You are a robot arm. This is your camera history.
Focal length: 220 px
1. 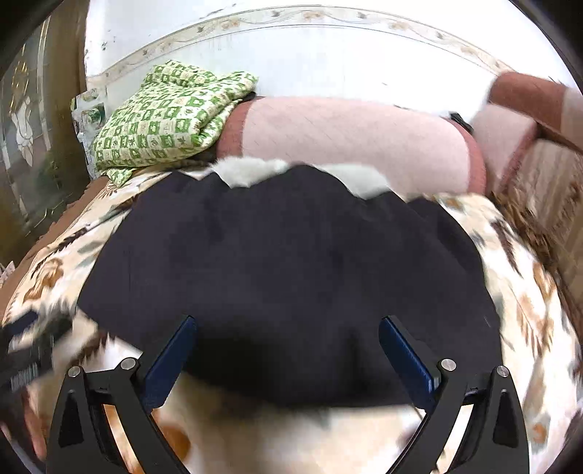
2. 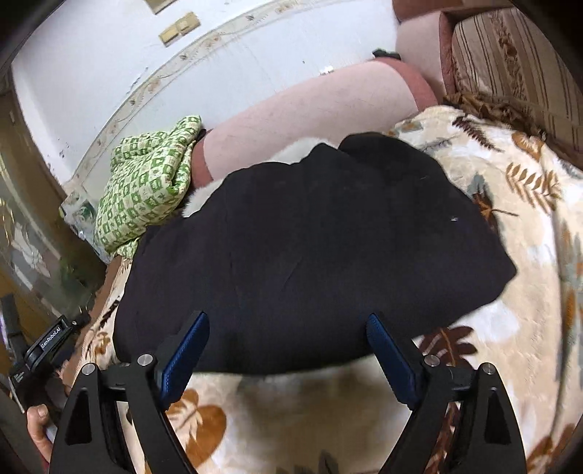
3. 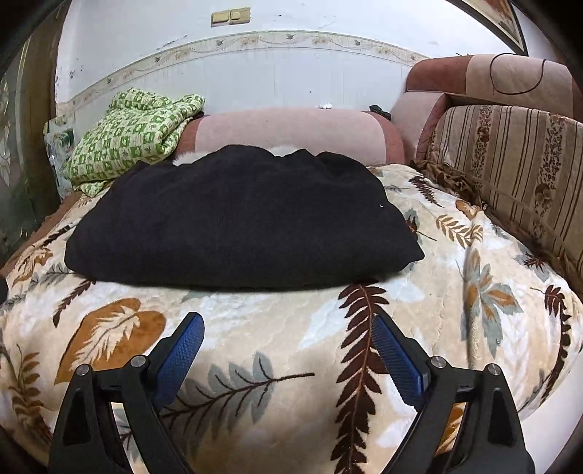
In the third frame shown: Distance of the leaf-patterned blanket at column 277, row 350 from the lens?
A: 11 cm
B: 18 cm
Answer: B
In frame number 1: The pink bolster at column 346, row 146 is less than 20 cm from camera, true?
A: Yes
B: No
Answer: B
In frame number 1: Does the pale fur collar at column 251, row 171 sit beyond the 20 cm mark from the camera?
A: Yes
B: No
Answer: A
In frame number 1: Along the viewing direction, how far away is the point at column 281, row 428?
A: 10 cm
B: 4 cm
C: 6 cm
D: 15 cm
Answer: D
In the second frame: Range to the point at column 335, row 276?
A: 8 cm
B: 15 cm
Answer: B
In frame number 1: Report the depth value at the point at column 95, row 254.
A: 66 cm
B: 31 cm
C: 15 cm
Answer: B
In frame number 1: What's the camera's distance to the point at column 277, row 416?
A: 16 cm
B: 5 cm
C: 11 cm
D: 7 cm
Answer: A
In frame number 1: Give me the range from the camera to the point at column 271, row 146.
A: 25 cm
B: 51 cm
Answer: B
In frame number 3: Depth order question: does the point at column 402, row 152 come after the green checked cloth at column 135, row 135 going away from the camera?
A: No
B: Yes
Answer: B
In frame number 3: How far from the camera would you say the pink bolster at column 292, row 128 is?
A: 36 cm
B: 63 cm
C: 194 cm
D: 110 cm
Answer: B
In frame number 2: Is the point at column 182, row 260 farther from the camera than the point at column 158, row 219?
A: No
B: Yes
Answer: A
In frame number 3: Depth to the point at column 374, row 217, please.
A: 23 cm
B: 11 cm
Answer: A
